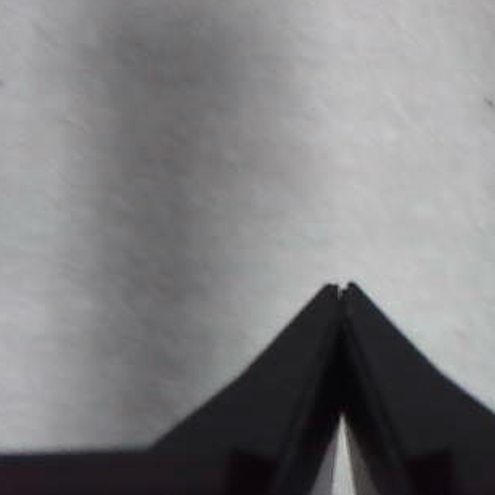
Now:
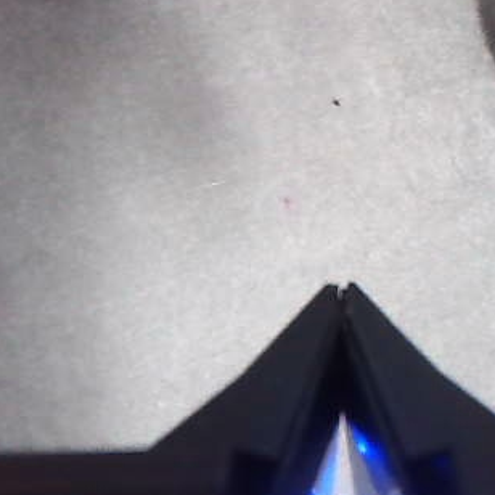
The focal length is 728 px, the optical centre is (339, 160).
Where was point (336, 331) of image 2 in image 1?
on the gripper
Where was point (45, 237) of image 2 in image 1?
[251, 320]
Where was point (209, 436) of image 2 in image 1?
on the gripper
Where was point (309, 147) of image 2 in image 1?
[491, 288]
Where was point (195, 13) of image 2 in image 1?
[413, 146]
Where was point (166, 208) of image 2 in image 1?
hidden
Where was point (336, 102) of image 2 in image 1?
out of view
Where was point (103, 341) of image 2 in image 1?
hidden
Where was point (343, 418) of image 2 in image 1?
on the gripper
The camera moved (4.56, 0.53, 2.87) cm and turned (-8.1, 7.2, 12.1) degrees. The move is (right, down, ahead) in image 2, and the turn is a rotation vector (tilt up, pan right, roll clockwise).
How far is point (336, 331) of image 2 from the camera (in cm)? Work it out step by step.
Same point in image 1: it moves with the camera, so can't triangulate
Depth by eye ~ 11.0 cm
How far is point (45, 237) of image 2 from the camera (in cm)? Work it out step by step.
Same point in image 1: (251, 320)
Lens distortion: small
Corrected for the turn = (251, 320) rotated by (8.1, -7.2, -12.1) degrees = (185, 242)
Disparity in x = 185 - 45 = 140 px
Pixels from centre = 185 - 339 = -154 px
Depth = (focal length * move right - pixels from centre * move ahead) / disparity = (728 * 4.56 - (-154) * 2.87) / 140 = (3319.68 - (-441.98)) / 140 = 3761.66 / 140 = 26.9 cm
